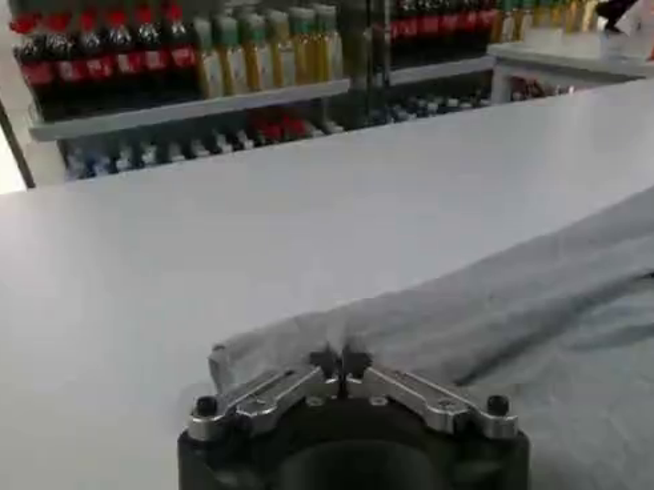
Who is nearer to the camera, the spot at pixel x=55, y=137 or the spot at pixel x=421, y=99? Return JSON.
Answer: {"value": "spot at pixel x=55, y=137"}
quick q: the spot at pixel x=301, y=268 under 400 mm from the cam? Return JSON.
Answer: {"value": true}
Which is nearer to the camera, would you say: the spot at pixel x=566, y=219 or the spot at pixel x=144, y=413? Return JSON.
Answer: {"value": "spot at pixel x=144, y=413"}
